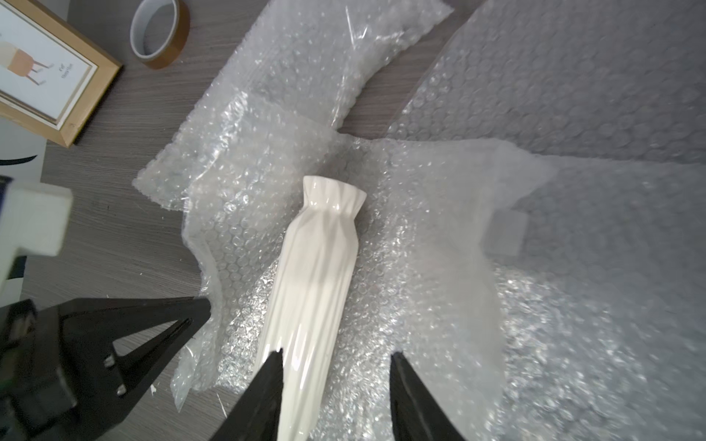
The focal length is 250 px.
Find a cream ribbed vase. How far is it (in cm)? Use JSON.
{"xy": [320, 247], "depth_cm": 17.2}
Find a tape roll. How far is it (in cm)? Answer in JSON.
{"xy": [160, 58], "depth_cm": 30.4}
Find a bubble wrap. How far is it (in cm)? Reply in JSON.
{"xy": [314, 46], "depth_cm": 16.0}
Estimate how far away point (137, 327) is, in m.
0.16
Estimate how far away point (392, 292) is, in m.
0.20
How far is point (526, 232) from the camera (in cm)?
17.2
